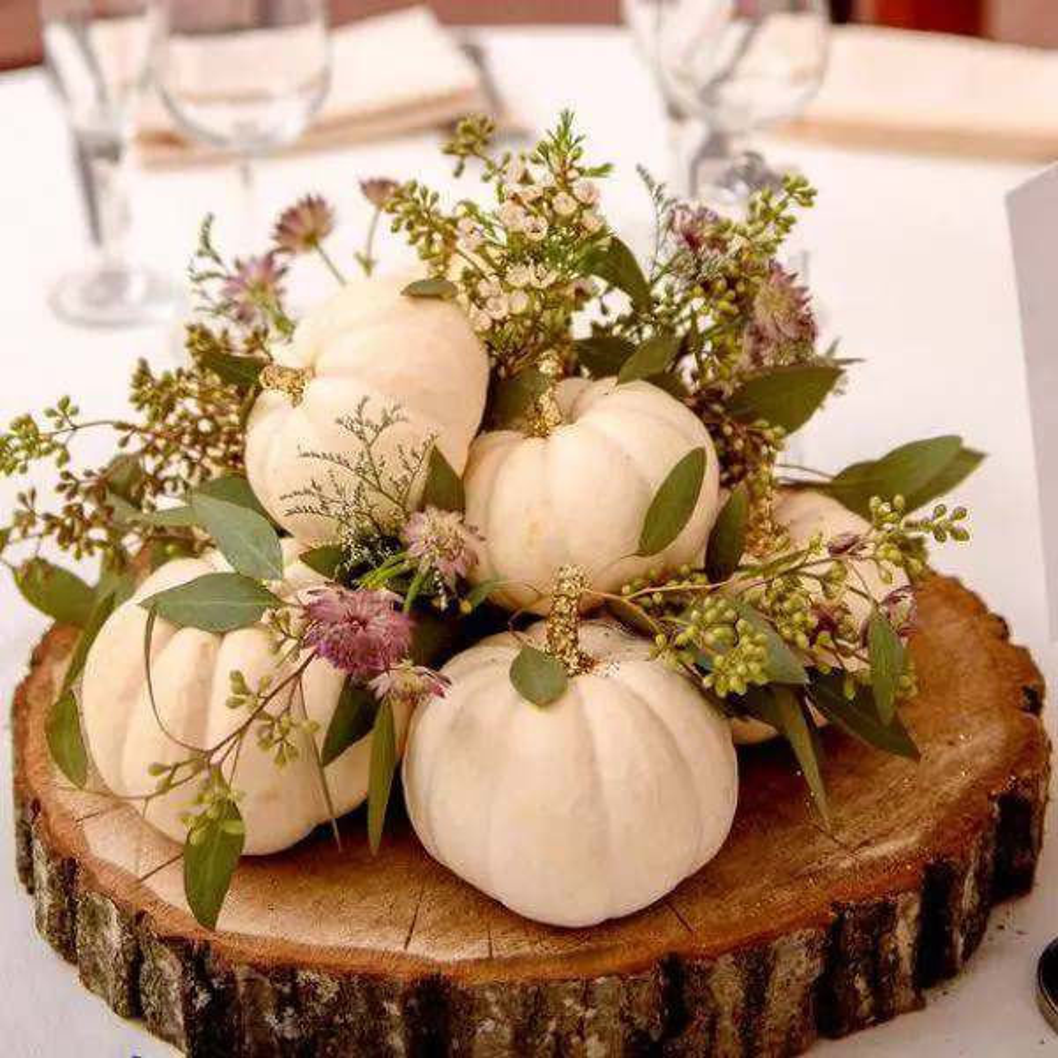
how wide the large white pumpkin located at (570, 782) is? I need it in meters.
0.090 m.
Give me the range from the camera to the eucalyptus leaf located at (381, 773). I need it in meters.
0.778 m.
